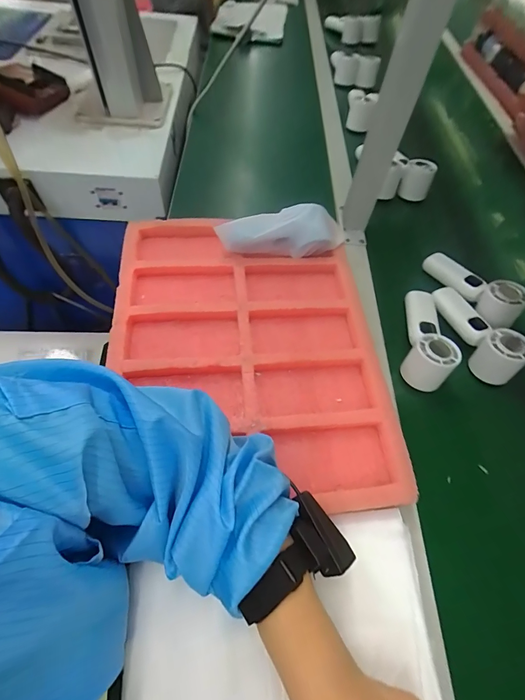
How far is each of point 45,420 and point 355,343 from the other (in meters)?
0.354

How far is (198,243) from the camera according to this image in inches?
20.67

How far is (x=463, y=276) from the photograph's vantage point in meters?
0.528

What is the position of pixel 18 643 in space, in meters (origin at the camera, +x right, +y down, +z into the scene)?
(-0.115, 0.138, 0.159)

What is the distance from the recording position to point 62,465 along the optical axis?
17.8 centimetres

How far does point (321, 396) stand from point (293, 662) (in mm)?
246

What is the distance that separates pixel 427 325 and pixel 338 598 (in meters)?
0.348

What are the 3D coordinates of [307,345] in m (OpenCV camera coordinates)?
(0.059, -0.006, 0.437)

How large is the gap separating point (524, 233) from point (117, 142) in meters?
0.867

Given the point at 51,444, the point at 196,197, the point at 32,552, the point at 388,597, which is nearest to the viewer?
the point at 32,552

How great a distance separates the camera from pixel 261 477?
28.1cm

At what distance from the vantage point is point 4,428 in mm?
168

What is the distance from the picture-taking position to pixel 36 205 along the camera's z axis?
0.619 meters

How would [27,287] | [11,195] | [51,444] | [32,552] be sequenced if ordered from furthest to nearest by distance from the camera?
[27,287]
[11,195]
[51,444]
[32,552]

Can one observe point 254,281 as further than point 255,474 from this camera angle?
Yes

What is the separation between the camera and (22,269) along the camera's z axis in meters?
0.738

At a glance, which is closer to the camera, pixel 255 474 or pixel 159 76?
pixel 255 474

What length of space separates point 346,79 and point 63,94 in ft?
2.274

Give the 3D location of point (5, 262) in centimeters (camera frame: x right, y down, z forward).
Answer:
(-54.6, -18.7, 72.1)

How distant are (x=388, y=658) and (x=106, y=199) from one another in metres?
0.748

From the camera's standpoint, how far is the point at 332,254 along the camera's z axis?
0.518 metres

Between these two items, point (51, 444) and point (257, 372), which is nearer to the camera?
point (51, 444)

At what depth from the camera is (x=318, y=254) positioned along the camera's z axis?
0.514 metres
